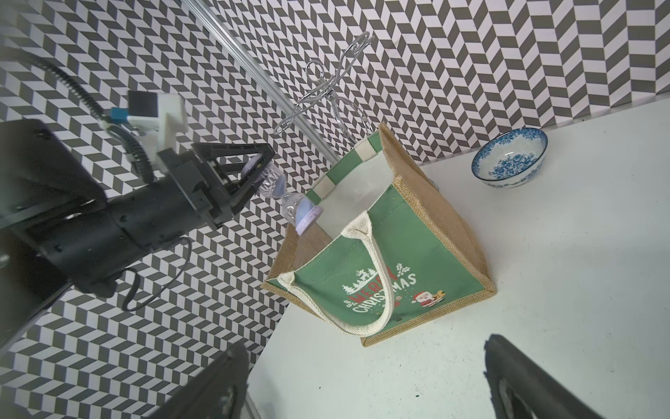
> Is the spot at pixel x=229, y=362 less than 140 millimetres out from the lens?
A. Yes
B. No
A. Yes
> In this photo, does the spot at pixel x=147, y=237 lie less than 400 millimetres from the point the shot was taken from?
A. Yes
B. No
A. Yes
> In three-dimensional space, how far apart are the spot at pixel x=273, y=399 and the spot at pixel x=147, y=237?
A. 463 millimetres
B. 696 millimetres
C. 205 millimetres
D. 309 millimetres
A. 463 millimetres
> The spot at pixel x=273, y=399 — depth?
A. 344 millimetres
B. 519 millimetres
B. 519 millimetres
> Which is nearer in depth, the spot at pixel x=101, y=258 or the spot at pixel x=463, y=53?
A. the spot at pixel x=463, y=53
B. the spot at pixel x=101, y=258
B. the spot at pixel x=101, y=258
